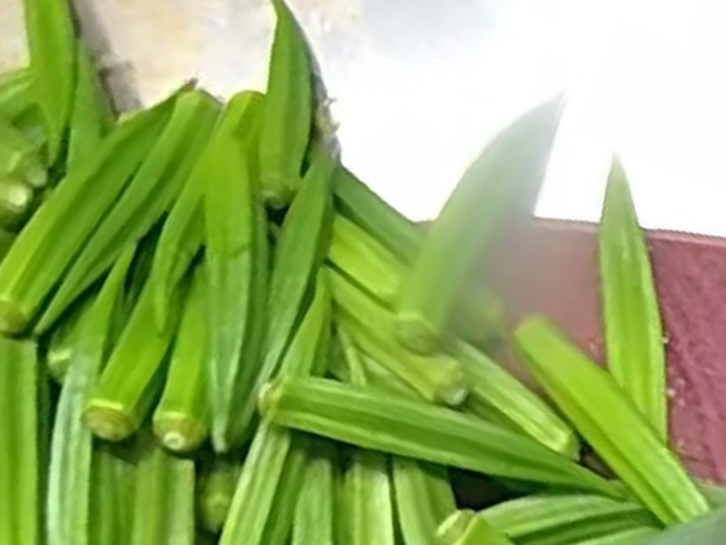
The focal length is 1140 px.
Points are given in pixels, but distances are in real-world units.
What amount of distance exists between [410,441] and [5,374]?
0.157 metres

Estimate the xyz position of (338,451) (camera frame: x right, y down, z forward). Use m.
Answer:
(-0.007, 0.068, 0.460)

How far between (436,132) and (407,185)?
31mm

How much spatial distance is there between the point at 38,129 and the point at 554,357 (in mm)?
271

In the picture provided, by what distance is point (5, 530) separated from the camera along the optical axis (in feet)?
1.431

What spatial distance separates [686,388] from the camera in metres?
0.469

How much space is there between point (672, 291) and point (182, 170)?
218 millimetres

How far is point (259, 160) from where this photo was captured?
500 millimetres

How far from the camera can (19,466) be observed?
452 mm

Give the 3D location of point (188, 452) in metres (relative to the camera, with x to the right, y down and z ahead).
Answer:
(-0.060, 0.064, 0.446)

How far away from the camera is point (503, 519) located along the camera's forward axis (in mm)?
444

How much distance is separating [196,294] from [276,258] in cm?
3.4

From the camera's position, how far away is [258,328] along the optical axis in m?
0.458

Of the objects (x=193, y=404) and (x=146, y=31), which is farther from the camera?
(x=146, y=31)

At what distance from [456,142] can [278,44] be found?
0.099 meters

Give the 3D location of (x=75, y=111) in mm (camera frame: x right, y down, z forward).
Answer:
(-128, -76, 555)

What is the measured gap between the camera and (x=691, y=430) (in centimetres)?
46.5

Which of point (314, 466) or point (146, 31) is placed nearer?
point (314, 466)

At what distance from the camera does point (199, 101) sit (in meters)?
0.539

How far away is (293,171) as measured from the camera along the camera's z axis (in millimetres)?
507
